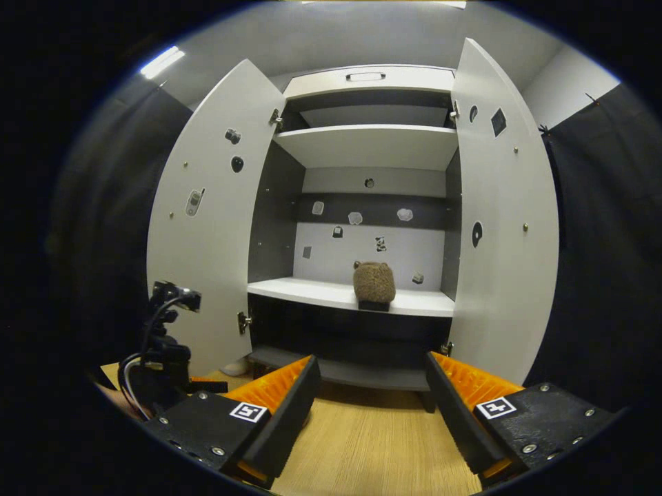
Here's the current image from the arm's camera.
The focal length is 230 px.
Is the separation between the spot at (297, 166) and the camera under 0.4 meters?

no

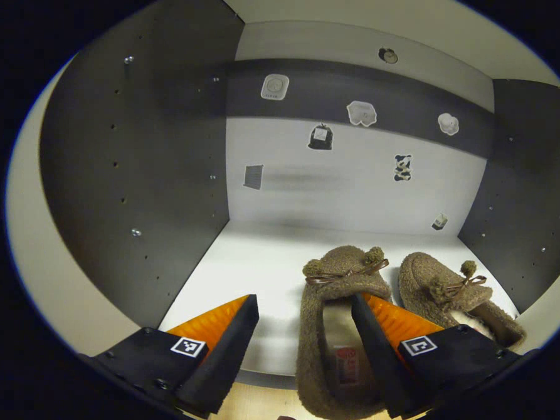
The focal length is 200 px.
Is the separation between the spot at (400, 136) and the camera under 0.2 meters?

no

